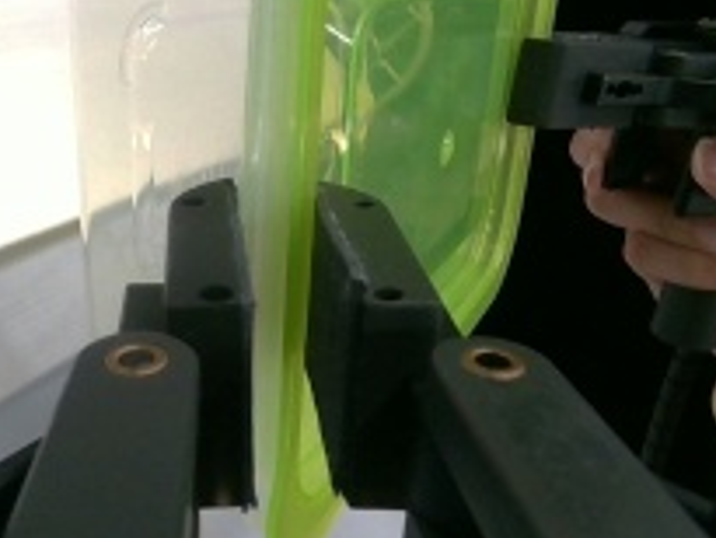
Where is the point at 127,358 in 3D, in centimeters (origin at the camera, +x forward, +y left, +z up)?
(7.5, 2.3, -0.9)

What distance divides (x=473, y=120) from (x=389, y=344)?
0.161 m

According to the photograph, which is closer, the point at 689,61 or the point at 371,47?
the point at 371,47

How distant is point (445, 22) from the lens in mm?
211

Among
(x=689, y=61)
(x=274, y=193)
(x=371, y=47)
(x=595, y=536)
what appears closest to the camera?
(x=595, y=536)

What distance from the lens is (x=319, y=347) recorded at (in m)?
0.099

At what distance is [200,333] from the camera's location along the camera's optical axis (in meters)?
0.080

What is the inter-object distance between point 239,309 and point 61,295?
14.90 inches

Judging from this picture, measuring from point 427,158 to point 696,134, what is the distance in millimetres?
105

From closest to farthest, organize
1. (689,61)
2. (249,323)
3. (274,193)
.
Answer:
(249,323), (274,193), (689,61)

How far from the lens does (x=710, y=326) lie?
1.034ft

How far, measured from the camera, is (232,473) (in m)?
0.086

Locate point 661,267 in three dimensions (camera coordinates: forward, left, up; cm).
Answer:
(30.8, -11.1, 0.1)

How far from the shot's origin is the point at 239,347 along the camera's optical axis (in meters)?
0.082

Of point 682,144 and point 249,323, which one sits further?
point 682,144

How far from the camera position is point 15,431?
1.169 ft

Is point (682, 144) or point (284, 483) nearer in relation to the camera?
point (284, 483)

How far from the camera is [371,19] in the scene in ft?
0.628

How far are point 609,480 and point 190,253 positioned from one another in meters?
0.052

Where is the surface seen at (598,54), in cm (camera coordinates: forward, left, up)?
(24.1, -7.0, 6.4)

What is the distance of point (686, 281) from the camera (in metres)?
0.305

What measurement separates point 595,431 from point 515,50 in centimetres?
18.7

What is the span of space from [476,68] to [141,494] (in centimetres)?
19.4
